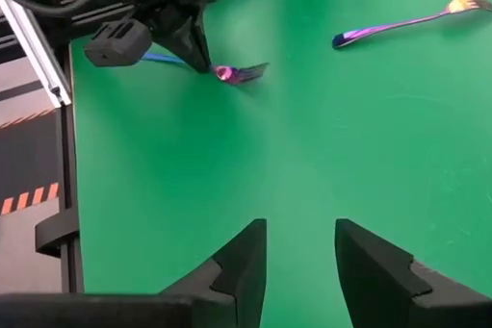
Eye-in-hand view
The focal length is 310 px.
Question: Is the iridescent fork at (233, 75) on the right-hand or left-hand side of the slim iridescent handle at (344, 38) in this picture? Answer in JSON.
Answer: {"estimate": "left"}

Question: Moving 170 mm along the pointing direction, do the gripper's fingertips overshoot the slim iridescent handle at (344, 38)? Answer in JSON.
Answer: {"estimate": false}

